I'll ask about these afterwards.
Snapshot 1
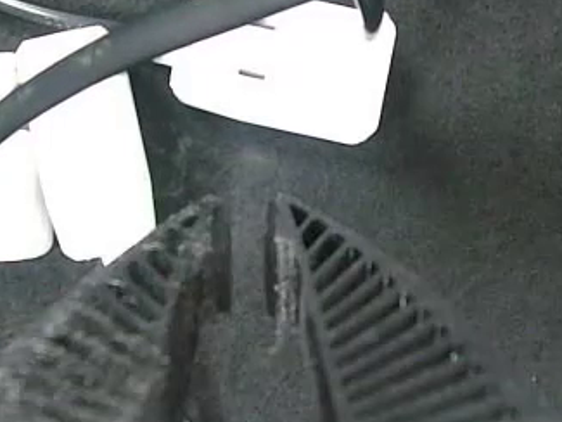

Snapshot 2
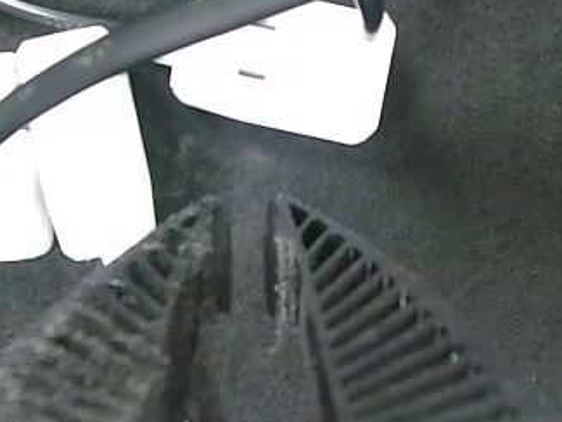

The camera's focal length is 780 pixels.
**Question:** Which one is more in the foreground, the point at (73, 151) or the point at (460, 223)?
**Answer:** point at (73, 151)

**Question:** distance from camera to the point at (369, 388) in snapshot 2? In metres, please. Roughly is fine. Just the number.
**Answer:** 0.09

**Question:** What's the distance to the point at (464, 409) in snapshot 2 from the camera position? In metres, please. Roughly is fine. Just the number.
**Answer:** 0.09

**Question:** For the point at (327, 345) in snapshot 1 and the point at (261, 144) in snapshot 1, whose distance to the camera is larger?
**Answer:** point at (261, 144) in snapshot 1

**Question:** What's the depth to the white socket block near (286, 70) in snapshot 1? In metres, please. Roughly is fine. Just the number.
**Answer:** 0.16

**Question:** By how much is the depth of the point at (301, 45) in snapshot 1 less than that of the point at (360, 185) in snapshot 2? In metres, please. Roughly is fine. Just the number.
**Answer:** 0.03

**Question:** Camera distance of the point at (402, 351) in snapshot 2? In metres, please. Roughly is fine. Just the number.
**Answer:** 0.10

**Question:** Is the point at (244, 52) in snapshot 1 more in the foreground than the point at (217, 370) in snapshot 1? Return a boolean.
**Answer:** true

